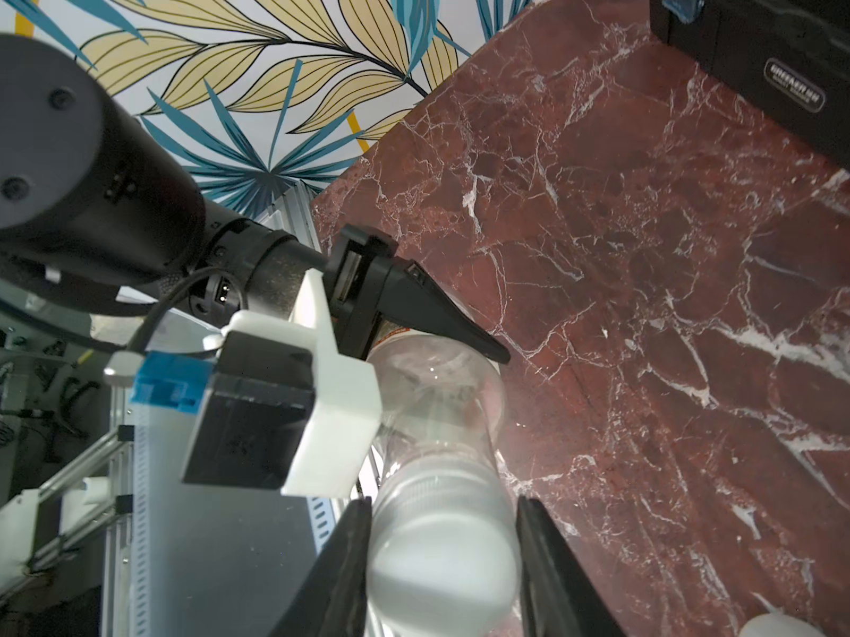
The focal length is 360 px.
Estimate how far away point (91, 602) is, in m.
0.639
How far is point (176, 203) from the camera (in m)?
0.136
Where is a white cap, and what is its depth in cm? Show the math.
Position in the image: (445, 562)
Endpoints: (370, 546), (518, 546)
Span in the image = 518 - 370 = 148 px
True span ~ 3.2 cm
Distance from the camera = focal length * true span / span in the image = 360 * 3.2 / 148 = 7.8 cm
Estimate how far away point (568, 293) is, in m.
0.408
